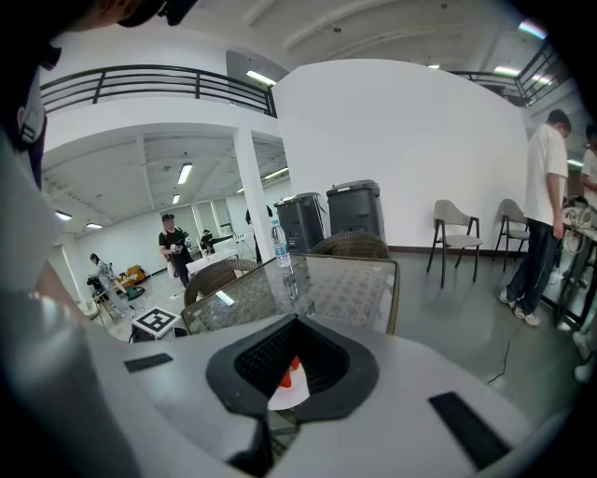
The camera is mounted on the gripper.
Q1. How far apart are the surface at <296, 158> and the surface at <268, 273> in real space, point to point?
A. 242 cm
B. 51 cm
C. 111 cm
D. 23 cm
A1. A

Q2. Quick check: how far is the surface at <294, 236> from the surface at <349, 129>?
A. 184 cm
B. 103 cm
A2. A

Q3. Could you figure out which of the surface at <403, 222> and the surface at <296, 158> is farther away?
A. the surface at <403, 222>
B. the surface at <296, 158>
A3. B

